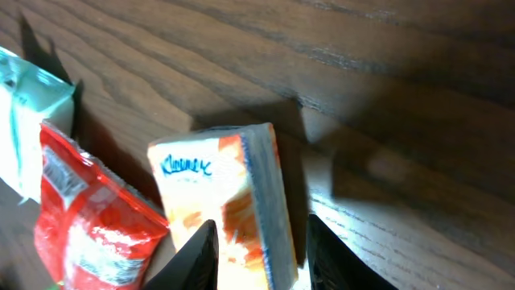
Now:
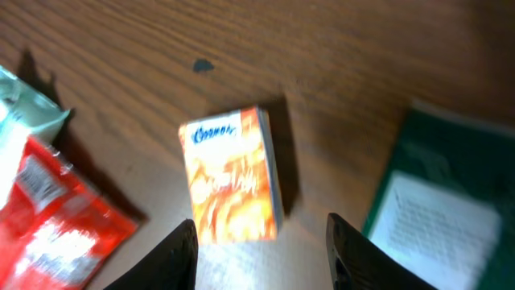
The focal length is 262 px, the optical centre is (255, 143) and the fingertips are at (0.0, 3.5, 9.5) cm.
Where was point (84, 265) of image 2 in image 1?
[127, 266]
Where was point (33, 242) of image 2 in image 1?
[70, 242]
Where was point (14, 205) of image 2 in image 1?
[44, 202]
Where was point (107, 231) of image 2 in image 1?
[143, 227]
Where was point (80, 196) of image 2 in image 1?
[106, 189]
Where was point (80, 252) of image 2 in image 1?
[121, 252]
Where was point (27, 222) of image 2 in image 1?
[60, 220]
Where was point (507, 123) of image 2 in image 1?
out of view
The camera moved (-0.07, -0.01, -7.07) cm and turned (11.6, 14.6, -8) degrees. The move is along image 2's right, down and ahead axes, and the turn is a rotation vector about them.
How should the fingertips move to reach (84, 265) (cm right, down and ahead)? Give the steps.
In image 1: (127, 266)
Lens distortion: small
With the camera's turn undone = (127, 266) rotated by (-11.6, -14.6, 8) degrees = (-26, 343)
Disparity in x = -26 − 84 = -110 px
Pixels from centre = -26 − 255 = -281 px
Depth = (focal length × move right − pixels from centre × move ahead) / disparity = (262 × (-0.07) − (-281) × (-7.07)) / (-110) = (-18.34 − 1986.67) / (-110) = -2005.01 / (-110) = 18.2 cm
Right of the camera ≈ -12.0 cm
Down from the camera ≈ 8.6 cm
Offset = (right, down, depth) − fingertips = (-12.0, 8.6, 18.2) − (0.0, 3.5, 9.5) = (-12.0, 5.1, 8.7) cm
Between the fingers? no
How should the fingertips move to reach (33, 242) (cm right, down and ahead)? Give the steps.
In image 1: (70, 242)
Lens distortion: small
With the camera's turn undone = (70, 242) rotated by (-11.6, -14.6, 8) degrees = (-113, 305)
Disparity in x = -113 − 33 = -146 px
Pixels from centre = -113 − 255 = -368 px
Depth = (focal length × move right − pixels from centre × move ahead) / disparity = (262 × (-0.07) − (-368) × (-7.07)) / (-146) = (-18.34 − 2601.76) / (-146) = -2620.1 / (-146) = 17.9 cm
Right of the camera ≈ -15.3 cm
Down from the camera ≈ 6.9 cm
Offset = (right, down, depth) − fingertips = (-15.3, 6.9, 17.9) − (0.0, 3.5, 9.5) = (-15.3, 3.4, 8.4) cm
Between the fingers? no
